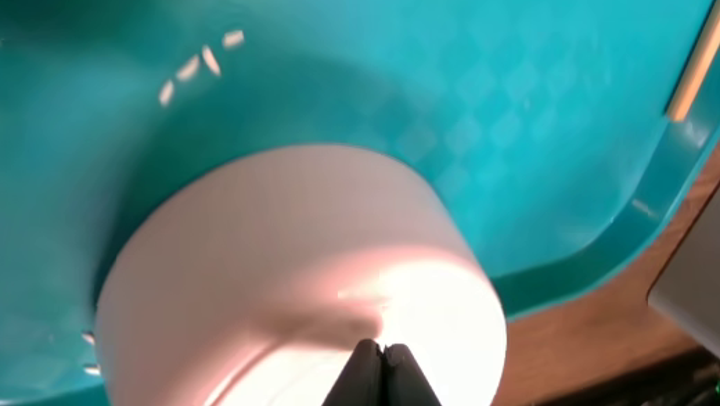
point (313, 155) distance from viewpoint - 0.122 metres
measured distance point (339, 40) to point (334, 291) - 0.062 metres
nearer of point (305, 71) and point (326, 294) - point (326, 294)
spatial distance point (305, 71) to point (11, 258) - 0.085 metres
